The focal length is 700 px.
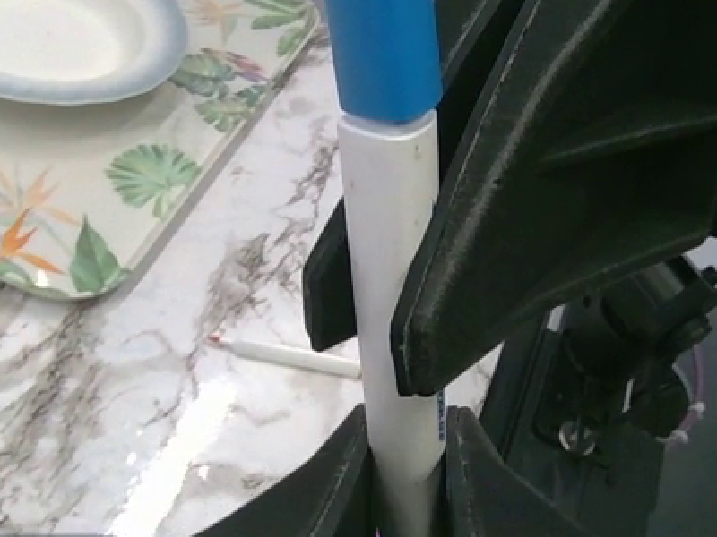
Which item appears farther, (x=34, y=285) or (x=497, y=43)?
(x=34, y=285)

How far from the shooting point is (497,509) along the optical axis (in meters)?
0.085

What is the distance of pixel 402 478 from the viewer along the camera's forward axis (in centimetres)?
11.4

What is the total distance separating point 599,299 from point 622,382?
0.072m

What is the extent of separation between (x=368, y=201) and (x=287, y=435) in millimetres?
388

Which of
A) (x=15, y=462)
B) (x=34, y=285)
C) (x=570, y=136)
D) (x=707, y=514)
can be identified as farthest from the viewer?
(x=707, y=514)

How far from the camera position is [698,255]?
0.470 meters

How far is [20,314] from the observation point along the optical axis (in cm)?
46.0

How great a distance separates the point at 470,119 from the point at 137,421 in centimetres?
38.6

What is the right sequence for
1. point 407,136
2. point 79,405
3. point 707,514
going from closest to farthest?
point 407,136 < point 79,405 < point 707,514

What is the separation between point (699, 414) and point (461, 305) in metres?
0.563

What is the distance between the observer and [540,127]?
3.91 inches

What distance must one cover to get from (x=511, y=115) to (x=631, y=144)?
3.0cm

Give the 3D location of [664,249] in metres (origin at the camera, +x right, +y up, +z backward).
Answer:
(0.058, 0.004, -0.128)

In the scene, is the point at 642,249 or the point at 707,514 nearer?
the point at 642,249

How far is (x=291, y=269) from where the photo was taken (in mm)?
547

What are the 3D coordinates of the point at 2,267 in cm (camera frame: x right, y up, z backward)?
(-22.2, -0.1, -47.1)

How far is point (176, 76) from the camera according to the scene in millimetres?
632

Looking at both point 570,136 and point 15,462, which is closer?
point 570,136

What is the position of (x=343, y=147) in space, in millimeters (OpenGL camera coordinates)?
(-2, 15, -91)

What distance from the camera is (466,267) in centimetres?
9.6

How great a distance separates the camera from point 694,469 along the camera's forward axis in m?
0.538

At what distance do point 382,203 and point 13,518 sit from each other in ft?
1.229
